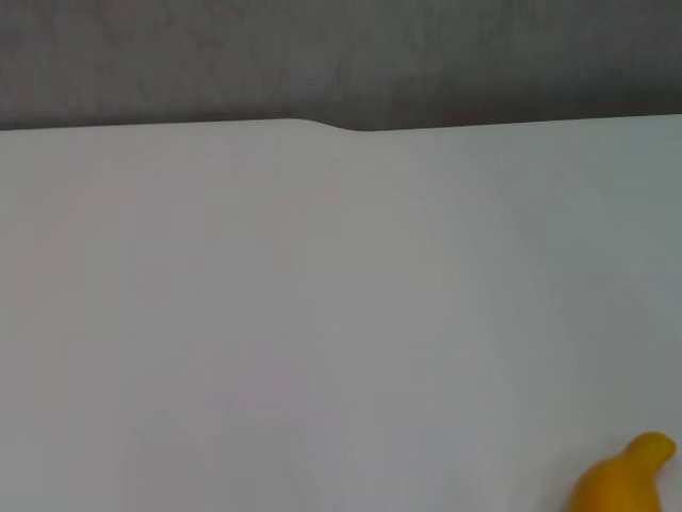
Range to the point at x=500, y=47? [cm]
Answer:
Roughly 49.7 centimetres.
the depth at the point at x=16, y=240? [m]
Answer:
0.403 metres or so.
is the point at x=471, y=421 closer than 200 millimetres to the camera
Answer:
no
